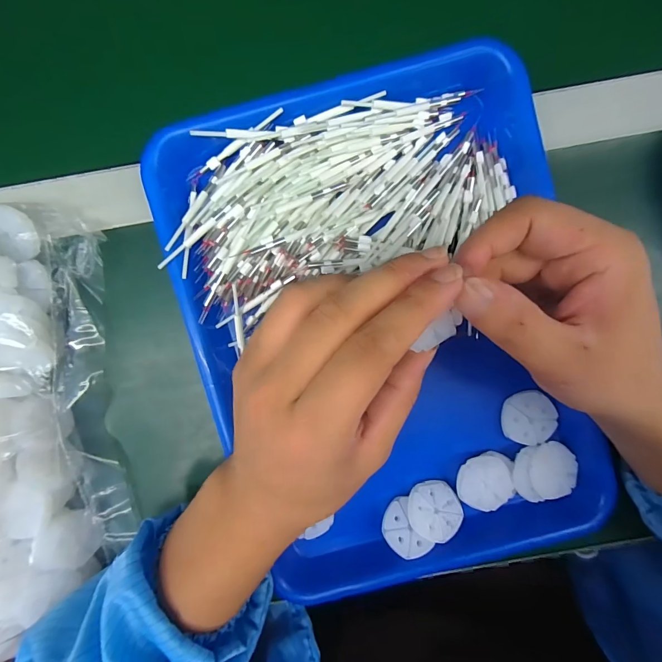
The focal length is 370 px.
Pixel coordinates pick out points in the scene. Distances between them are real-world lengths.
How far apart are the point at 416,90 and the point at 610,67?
1.708 feet

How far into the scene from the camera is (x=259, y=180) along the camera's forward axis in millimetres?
231

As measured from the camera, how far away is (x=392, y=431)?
185 mm

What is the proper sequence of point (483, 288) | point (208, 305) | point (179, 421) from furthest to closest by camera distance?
point (179, 421) > point (208, 305) > point (483, 288)

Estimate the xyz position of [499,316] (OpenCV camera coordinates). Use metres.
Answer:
(0.070, -0.006, 0.153)

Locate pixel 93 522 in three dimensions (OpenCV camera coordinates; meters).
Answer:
(-0.168, 0.136, 0.259)

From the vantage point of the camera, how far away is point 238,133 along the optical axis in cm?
22.7

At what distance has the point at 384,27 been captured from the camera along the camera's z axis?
67.8 centimetres

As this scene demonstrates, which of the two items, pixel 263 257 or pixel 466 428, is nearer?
pixel 263 257

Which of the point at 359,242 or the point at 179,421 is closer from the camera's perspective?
the point at 359,242

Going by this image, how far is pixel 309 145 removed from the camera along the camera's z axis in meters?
0.234

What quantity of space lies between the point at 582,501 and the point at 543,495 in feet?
0.088

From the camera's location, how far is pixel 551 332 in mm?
154

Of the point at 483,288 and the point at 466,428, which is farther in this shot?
the point at 466,428

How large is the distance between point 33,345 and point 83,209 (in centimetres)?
10.0

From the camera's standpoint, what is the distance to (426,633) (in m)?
0.290

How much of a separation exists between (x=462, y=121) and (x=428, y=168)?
4.2 cm

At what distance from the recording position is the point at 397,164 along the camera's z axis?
244mm

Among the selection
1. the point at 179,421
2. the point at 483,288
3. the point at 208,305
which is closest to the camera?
the point at 483,288

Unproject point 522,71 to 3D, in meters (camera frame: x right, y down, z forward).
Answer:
(0.118, -0.160, 0.226)

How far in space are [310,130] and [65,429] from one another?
0.865ft

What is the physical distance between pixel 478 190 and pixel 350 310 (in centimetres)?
15.5

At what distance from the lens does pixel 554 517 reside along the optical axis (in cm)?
25.8
